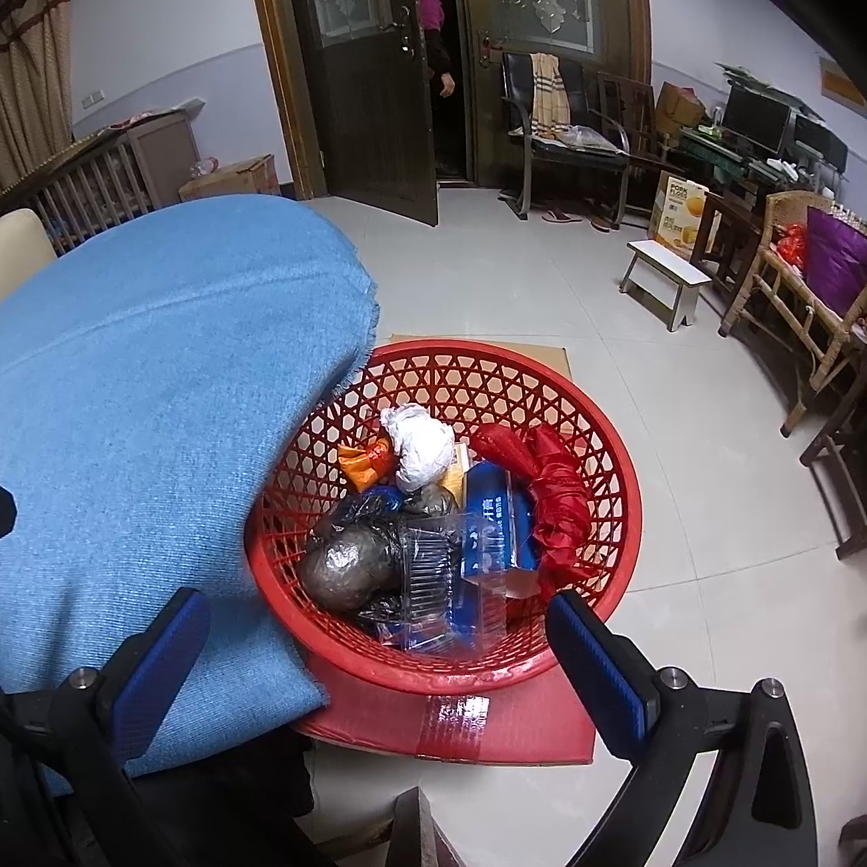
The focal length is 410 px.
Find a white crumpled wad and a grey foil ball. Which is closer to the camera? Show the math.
White crumpled wad: pixel (423, 446), depth ≈ 29.0 cm
Grey foil ball: pixel (346, 566), depth ≈ 23.3 cm
Depths: 23.3 < 29.0
Answer: grey foil ball
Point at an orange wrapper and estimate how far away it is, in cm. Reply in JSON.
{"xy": [364, 464], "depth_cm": 31.2}
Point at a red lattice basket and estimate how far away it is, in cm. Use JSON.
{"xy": [500, 373], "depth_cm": 29.5}
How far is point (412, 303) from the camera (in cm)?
129.5
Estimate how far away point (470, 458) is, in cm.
32.2
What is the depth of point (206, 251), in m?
0.36
